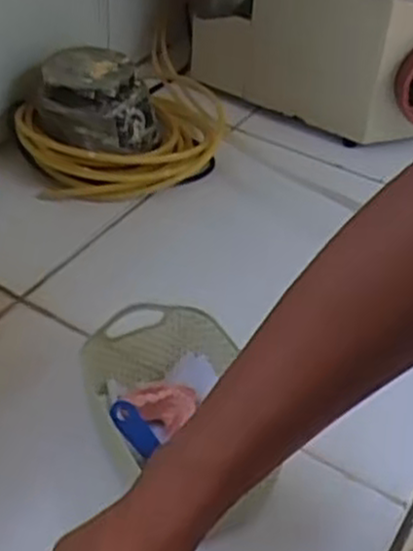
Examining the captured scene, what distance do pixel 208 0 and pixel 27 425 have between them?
0.62 meters

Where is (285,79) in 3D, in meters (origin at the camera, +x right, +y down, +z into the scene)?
(0.105, -0.259, 1.019)

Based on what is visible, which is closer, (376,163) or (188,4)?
(376,163)

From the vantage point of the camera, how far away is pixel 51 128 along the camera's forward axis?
85.3 centimetres

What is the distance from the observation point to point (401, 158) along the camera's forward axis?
0.95 meters

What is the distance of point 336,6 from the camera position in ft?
2.89

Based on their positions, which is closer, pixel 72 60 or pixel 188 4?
pixel 72 60

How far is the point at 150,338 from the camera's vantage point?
2.103 ft

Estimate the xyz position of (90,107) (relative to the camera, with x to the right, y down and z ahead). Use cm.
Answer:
(-12.8, -18.5, 84.5)

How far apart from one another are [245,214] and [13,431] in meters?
0.38

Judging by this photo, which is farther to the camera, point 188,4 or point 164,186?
point 188,4

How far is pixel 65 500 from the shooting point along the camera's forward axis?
0.57 meters

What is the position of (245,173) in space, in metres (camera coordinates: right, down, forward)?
(0.045, -0.116, 0.880)

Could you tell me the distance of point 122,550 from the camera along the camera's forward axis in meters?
0.35

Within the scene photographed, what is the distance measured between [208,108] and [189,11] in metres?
0.17

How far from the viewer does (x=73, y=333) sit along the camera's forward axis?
0.71 meters

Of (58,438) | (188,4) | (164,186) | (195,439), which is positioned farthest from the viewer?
(188,4)

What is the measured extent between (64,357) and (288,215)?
12.20 inches

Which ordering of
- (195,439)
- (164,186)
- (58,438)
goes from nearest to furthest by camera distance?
(195,439), (58,438), (164,186)

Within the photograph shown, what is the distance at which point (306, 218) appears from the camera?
84.4 centimetres

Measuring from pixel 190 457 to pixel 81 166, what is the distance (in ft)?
1.82

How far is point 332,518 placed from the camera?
58.4cm

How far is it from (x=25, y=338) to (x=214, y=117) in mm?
439
